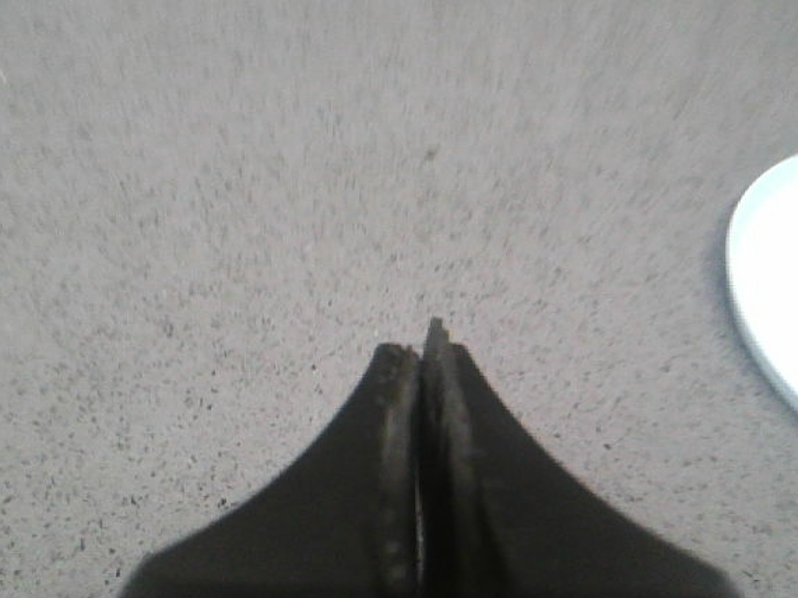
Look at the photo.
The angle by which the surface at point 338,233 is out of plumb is 90°.
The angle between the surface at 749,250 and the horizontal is 37°.
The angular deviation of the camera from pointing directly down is 33°.
